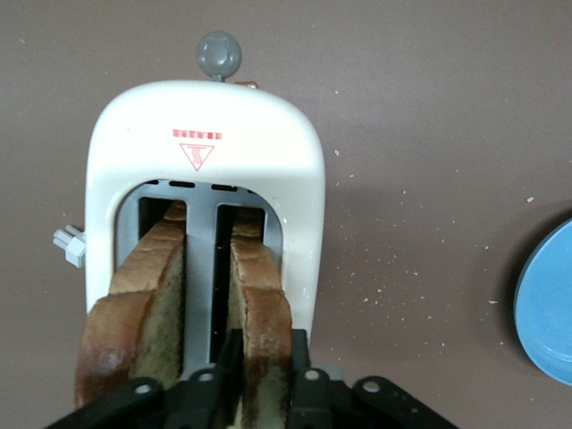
1. How far away does the white toaster seen at (207, 152) sit from the point where this was shot (cm)?
17.0
2. How far is the spot at (515, 222) from where the picture was taken (cm)?
34.2
3. Which sits closer to the camera, the spot at (250, 274) or the spot at (195, 300), in this frame?
spot at (250, 274)
4. What distance is the spot at (273, 345) from the camera at (cm)?
13.4
5. The spot at (248, 163) or the spot at (469, 50), which one's closer?
spot at (248, 163)
